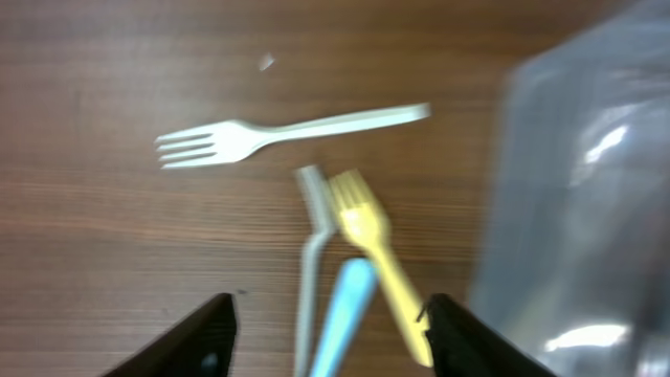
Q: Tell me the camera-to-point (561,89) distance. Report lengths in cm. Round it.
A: I'd estimate 22 centimeters.
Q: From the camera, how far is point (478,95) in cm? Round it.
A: About 22 centimeters.
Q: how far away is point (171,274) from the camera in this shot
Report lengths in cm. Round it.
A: It's about 25 centimeters away.
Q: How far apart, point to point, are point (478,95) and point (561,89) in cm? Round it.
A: Roughly 5 centimeters in a straight line.
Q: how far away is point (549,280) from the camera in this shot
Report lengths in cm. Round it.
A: About 24 centimeters.
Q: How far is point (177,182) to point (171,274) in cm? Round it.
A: About 7 centimeters, straight-line.
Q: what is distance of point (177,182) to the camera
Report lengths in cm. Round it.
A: Somewhere near 24 centimeters.
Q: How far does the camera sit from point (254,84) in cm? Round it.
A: The depth is 23 centimeters.
